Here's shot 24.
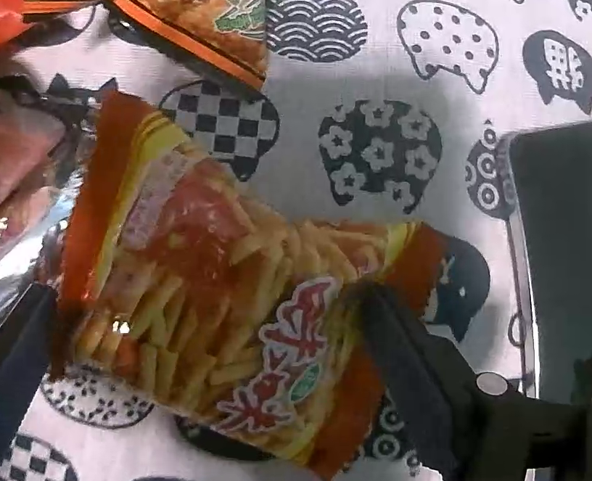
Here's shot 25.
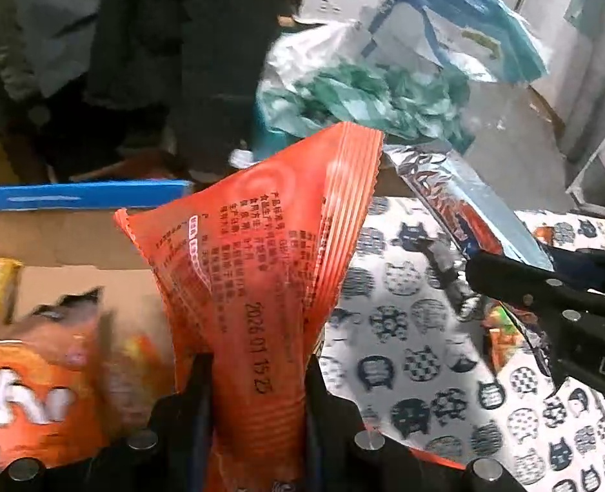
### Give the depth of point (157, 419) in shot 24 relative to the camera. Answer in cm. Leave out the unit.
12.9

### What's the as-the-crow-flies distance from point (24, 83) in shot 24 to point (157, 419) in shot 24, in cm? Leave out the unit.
12.9

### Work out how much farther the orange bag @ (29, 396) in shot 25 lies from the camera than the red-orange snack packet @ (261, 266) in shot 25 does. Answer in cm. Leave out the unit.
6.0

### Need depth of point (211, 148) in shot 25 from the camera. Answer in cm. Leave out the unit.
46.2

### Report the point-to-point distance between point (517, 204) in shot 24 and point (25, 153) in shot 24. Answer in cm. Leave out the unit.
15.4

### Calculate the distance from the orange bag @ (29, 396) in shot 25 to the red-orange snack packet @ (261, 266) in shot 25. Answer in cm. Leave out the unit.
16.1

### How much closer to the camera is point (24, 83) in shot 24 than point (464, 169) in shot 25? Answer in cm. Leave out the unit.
5.1

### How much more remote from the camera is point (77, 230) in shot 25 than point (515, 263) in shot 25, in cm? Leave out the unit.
12.1

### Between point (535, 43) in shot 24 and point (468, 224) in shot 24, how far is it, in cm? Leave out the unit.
7.9

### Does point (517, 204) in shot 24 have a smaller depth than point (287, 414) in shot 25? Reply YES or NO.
NO.

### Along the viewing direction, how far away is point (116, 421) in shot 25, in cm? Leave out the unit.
21.7

